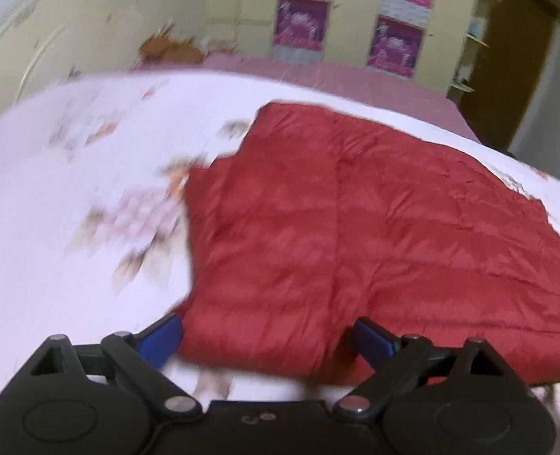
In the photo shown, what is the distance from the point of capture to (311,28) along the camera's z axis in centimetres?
189.9

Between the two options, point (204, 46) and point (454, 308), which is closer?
point (454, 308)

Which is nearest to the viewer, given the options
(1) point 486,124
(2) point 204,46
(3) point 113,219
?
(3) point 113,219

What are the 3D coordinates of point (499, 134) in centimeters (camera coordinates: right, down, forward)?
(242.0, -107.9, 245.8)

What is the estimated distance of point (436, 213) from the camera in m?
0.245

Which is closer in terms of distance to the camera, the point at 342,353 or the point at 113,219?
the point at 342,353

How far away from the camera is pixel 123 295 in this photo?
0.614ft

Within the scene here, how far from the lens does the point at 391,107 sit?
1.258 meters

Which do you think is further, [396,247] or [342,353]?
[396,247]

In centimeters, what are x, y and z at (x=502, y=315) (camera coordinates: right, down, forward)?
(17.3, 6.3, 17.1)

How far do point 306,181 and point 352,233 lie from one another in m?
0.059

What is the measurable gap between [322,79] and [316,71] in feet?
0.467

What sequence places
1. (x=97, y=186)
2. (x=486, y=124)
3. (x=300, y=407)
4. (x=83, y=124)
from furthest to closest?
(x=486, y=124), (x=83, y=124), (x=97, y=186), (x=300, y=407)

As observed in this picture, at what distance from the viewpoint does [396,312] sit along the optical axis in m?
0.165

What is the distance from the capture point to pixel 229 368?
14.6cm

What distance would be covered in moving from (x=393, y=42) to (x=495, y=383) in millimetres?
2483

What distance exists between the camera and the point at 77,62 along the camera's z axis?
0.873 m

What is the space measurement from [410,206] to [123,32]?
1.565 meters

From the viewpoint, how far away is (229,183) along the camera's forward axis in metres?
0.228

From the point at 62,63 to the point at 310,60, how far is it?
5.984ft

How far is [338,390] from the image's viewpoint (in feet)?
0.482

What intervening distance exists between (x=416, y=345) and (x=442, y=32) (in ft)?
8.401

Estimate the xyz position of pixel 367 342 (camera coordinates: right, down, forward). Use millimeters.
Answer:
(40, 51, 121)
